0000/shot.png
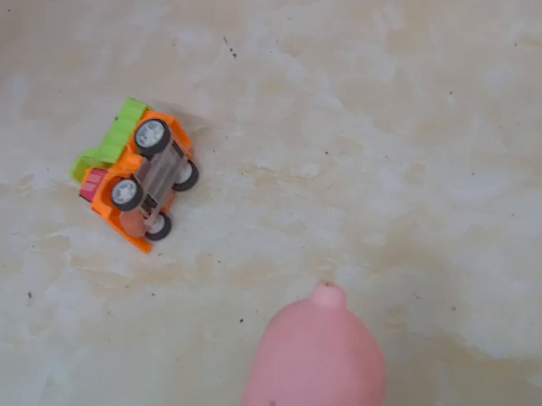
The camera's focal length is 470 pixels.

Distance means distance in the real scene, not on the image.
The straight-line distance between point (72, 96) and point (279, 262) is 13.0 cm.
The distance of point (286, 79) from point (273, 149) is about 3.5 cm.
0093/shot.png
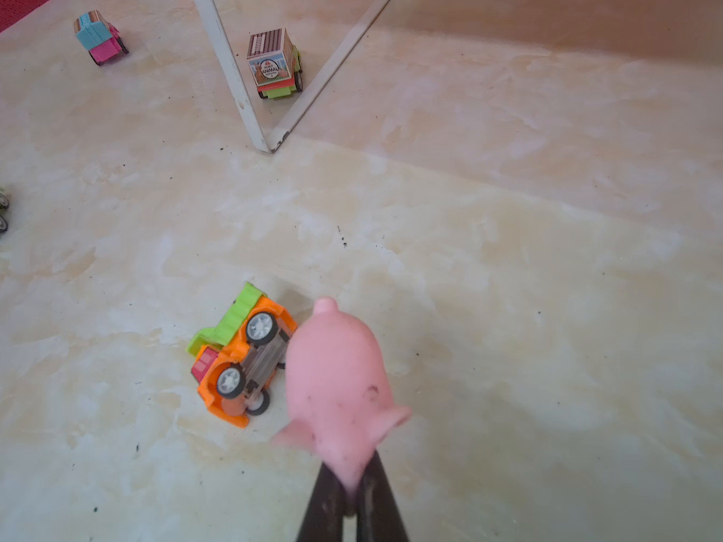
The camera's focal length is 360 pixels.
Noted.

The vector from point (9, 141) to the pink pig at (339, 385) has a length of 37.2 cm.
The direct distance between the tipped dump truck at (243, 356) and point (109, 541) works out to 8.6 cm.
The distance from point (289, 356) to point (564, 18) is 31.1 cm.
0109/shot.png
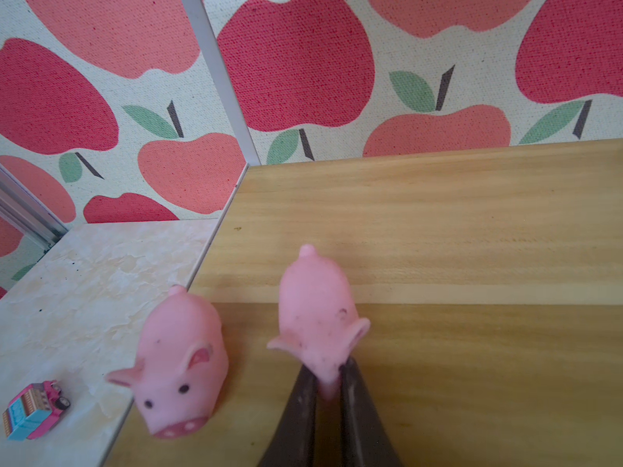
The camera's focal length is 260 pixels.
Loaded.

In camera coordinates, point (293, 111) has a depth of 32.7 cm.
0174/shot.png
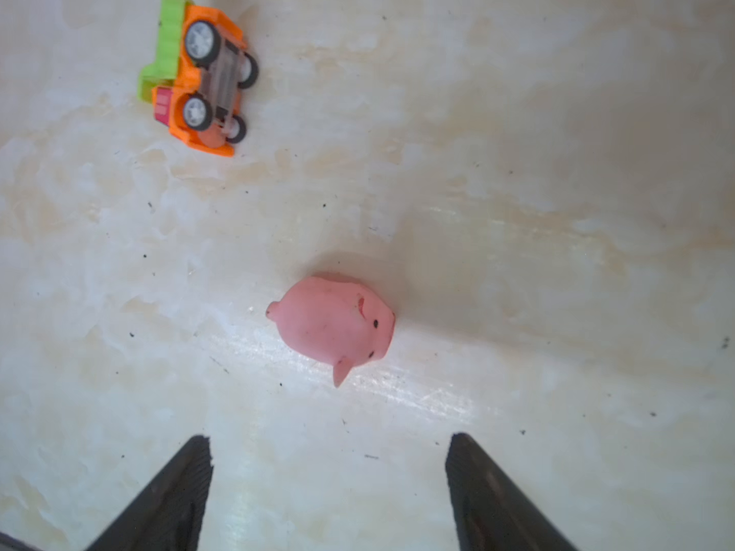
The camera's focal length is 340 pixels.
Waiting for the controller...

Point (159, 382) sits 17.1 cm from the camera.
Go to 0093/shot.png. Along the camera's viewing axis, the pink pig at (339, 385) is 8.9 cm out.
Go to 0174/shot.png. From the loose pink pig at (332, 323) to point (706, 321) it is 13.6 cm.
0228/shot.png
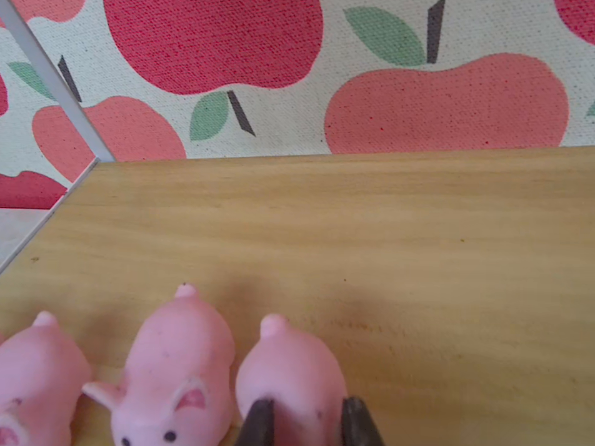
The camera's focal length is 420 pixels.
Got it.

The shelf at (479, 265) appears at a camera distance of 14.1 cm.
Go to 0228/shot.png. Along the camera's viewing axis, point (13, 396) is 12.5 cm out.
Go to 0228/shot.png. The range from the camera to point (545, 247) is 13.9 cm.
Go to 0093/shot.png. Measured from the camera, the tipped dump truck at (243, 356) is 14.2 cm away.
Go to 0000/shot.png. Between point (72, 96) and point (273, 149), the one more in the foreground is point (273, 149).
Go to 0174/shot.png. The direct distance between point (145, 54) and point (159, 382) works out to 14.9 cm.
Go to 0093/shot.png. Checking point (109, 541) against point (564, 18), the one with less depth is point (109, 541).
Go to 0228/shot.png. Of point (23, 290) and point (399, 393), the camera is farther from point (23, 290).
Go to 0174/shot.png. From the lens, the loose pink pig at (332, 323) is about 12.8 cm away.
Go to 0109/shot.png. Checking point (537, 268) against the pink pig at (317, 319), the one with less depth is the pink pig at (317, 319).
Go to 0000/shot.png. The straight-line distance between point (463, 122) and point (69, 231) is 16.5 cm.
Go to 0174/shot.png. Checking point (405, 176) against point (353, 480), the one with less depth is point (405, 176).
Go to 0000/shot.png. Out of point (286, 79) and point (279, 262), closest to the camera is point (279, 262).
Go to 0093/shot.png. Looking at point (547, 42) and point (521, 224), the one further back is point (547, 42).
